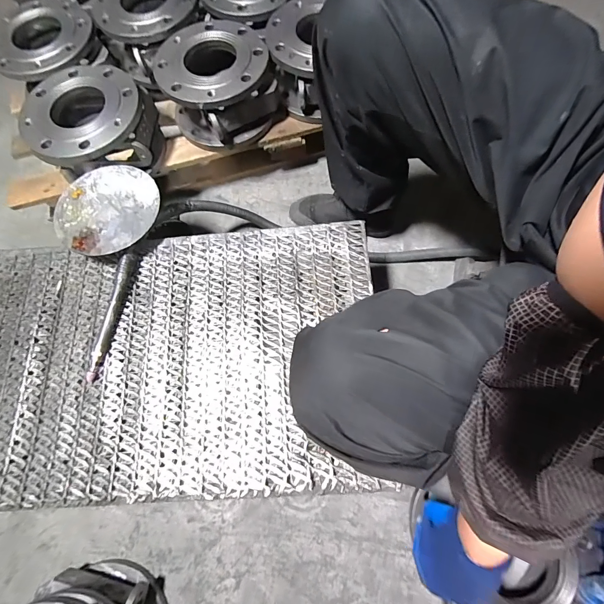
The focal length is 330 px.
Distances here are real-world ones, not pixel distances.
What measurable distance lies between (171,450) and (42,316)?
30.0cm

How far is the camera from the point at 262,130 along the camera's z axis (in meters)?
0.684

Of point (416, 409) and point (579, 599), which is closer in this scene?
point (416, 409)

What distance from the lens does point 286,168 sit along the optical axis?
2.762 feet

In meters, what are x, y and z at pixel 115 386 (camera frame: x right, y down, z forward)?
(-0.273, 0.123, 0.475)

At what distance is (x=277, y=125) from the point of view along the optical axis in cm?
70.4

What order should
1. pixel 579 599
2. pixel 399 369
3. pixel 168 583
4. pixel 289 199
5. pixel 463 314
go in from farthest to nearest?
pixel 289 199 > pixel 168 583 > pixel 579 599 > pixel 463 314 > pixel 399 369

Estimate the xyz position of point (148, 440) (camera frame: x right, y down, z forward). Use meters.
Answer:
(-0.212, 0.192, 0.449)

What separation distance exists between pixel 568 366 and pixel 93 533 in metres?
0.762

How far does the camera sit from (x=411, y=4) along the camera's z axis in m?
0.307

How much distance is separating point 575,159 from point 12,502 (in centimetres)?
77.2

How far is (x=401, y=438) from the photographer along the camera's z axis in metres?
0.261

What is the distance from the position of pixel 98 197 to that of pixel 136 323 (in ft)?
0.709

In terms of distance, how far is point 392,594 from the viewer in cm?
53.5

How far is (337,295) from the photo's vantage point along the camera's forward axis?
0.502 m

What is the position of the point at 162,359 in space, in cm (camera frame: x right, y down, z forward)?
(-20.7, 8.6, 48.4)

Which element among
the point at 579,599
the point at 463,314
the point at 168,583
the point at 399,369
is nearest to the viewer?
the point at 399,369

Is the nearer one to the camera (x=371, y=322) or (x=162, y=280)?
(x=371, y=322)

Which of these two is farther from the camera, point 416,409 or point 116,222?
point 116,222

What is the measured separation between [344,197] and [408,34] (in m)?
0.315

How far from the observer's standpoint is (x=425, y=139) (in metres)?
0.394

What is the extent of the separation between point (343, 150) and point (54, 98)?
1.754ft

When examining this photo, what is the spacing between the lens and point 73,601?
1.461ft
